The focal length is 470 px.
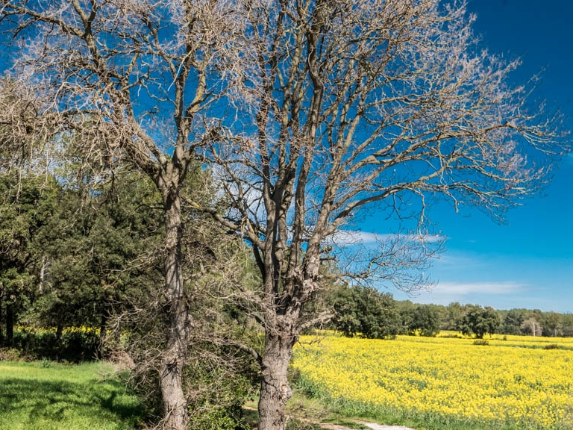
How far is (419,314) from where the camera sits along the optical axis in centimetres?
7341

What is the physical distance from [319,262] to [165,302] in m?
2.68

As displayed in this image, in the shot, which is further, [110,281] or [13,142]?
[110,281]

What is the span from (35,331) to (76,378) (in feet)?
34.7

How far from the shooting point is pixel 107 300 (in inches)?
756

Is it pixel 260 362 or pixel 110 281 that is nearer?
pixel 260 362

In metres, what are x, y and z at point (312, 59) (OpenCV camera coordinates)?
(0.45, -2.63, 7.98)

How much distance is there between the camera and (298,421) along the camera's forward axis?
30.2ft

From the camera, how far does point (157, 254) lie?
8.40 metres

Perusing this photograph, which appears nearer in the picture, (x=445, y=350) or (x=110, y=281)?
(x=110, y=281)

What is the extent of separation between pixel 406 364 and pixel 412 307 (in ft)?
175

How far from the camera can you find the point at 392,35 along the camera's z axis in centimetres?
782

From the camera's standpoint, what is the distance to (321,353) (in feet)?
31.9

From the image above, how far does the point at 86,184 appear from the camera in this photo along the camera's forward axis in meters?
6.95

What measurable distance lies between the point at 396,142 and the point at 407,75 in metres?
1.21

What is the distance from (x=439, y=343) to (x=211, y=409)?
134 feet

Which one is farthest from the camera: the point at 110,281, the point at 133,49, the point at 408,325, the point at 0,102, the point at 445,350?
the point at 408,325

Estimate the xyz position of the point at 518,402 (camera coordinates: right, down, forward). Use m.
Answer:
(7.48, 6.02, 15.35)

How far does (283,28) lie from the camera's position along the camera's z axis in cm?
809

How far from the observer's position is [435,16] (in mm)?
7523

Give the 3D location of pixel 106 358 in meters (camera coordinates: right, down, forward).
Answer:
(-7.08, 5.64, 18.40)

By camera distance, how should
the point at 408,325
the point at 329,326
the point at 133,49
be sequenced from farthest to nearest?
1. the point at 408,325
2. the point at 329,326
3. the point at 133,49

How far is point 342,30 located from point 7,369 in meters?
16.5
